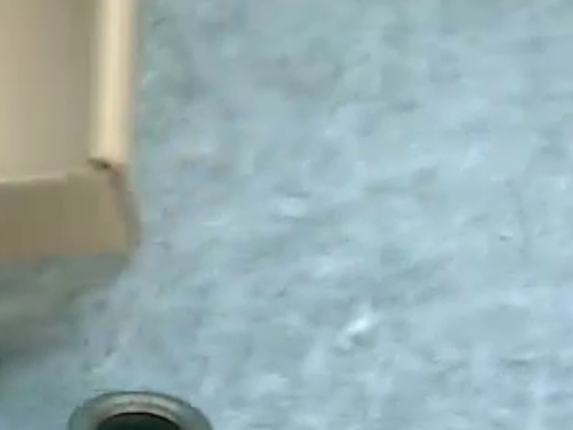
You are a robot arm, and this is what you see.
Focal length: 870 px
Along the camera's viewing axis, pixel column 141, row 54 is 0.234 m out.
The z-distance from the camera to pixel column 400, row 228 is 0.221 m.
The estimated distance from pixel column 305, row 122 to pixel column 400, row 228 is 0.037 m.
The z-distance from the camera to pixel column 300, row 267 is 0.216 m.
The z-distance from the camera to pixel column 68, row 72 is 0.230 m.
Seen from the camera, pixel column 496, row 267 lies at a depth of 0.219 m.
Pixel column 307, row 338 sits 0.209 m from the camera.
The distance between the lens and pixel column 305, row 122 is 0.230 m.
